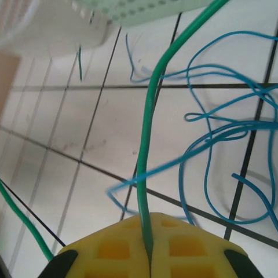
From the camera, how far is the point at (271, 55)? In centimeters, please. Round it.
16

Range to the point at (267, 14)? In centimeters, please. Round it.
17

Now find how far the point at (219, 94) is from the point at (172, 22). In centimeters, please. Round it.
11

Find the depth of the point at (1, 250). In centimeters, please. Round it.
39

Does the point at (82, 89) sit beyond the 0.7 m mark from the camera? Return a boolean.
false

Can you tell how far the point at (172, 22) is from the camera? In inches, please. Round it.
9

